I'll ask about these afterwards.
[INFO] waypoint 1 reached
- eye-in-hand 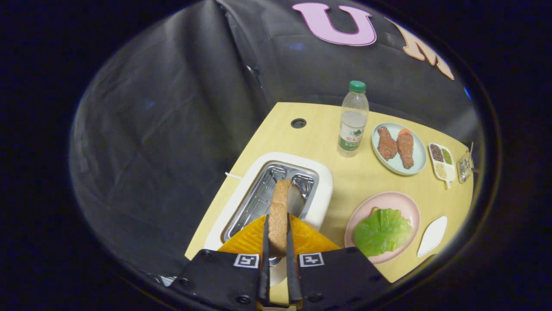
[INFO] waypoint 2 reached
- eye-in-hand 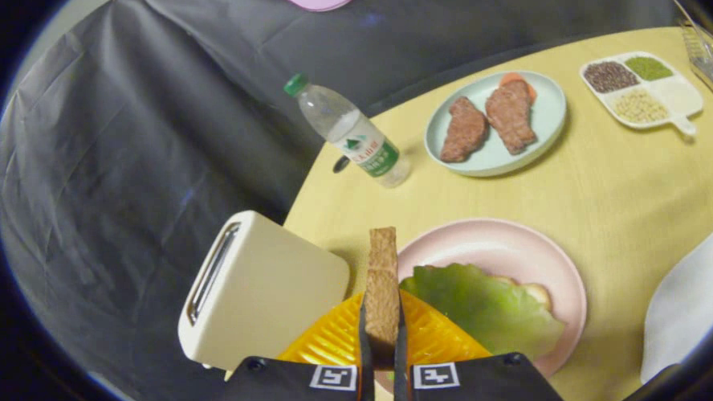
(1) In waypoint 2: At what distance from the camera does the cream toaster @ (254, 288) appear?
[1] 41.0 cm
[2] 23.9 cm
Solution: 2
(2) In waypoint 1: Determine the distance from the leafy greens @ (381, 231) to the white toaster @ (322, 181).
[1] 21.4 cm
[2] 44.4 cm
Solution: 1
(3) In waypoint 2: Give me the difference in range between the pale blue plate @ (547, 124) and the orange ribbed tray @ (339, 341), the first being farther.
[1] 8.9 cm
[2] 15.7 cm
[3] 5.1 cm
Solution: 2
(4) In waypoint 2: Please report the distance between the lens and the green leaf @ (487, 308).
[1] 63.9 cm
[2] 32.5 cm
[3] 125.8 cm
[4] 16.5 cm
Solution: 4
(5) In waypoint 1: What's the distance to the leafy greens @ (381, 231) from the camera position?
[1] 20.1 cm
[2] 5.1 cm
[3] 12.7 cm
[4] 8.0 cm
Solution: 1
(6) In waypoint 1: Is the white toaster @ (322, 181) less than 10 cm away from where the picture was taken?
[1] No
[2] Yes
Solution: 1
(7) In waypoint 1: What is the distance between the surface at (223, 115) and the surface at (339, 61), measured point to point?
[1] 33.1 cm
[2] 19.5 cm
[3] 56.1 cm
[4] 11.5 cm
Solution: 3
